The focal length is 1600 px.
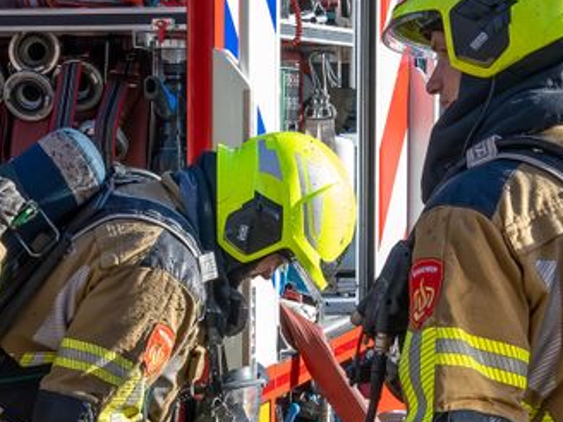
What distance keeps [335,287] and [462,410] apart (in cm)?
282

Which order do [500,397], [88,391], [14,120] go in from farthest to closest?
[14,120] > [88,391] > [500,397]

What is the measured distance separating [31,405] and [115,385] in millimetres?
266

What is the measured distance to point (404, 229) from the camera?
551 centimetres

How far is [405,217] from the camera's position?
554 cm

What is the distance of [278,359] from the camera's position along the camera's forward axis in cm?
430

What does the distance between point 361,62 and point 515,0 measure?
2.46m

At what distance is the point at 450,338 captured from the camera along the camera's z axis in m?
2.47

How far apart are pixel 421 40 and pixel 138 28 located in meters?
1.34

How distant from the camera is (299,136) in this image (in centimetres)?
380

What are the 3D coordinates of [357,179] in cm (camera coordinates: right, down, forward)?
(25, -10, 521)

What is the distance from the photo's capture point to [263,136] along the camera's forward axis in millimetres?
3779

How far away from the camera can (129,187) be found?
3.75 m

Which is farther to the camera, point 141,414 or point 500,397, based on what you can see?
point 141,414

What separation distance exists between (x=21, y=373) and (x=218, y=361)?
1.76ft

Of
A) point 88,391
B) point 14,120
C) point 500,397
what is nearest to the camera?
point 500,397

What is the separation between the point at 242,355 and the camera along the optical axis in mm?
3981

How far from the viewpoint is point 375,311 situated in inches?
110

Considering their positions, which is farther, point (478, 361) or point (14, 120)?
point (14, 120)

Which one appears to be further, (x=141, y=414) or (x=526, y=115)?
(x=141, y=414)

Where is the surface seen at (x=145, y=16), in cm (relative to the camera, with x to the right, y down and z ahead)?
(-37, -53, 434)

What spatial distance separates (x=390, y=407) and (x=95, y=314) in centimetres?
211

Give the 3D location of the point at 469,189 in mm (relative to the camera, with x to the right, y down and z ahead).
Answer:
(300, -34, 2580)
